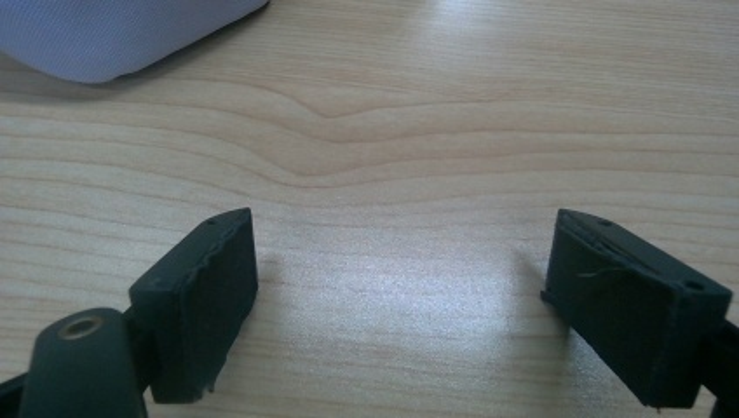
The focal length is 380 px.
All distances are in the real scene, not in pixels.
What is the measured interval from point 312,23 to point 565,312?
14.0 cm

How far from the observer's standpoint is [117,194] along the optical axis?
11.6cm

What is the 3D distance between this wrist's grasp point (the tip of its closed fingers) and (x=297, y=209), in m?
0.031

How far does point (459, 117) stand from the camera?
131 millimetres

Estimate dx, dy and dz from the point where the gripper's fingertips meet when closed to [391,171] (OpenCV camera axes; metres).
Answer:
(-0.002, -0.018, 0.008)

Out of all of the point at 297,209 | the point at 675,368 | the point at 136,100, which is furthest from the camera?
the point at 136,100

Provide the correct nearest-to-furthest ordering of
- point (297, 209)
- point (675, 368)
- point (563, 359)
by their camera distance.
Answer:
point (675, 368)
point (563, 359)
point (297, 209)

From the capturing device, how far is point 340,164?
0.399 ft

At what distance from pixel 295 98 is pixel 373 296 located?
77mm

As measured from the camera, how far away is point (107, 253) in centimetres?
10.7

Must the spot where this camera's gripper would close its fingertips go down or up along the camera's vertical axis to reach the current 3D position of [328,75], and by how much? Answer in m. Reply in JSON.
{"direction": "up", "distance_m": 0.056}

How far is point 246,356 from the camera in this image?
0.093 meters

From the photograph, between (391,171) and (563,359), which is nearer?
(563,359)

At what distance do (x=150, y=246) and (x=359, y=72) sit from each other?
0.302ft

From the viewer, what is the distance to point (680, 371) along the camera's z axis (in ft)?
0.198

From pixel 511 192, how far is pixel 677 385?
0.213 ft

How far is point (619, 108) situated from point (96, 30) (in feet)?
0.582

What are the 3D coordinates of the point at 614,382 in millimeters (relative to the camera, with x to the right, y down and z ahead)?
(59, 42, 90)

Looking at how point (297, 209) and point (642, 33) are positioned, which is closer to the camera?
point (297, 209)

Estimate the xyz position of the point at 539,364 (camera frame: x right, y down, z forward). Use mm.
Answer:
(42, 38, 92)

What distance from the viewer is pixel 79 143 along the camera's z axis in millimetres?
126

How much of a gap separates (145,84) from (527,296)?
0.486 feet

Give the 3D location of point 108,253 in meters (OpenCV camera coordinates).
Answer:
(-0.074, 0.013, 0.107)

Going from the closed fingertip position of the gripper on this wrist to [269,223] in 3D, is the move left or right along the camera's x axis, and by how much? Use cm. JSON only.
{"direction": "left", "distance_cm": 3.8}

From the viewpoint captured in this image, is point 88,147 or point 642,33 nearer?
point 88,147

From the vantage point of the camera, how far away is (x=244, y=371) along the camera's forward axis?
0.092 meters

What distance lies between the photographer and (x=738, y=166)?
121mm
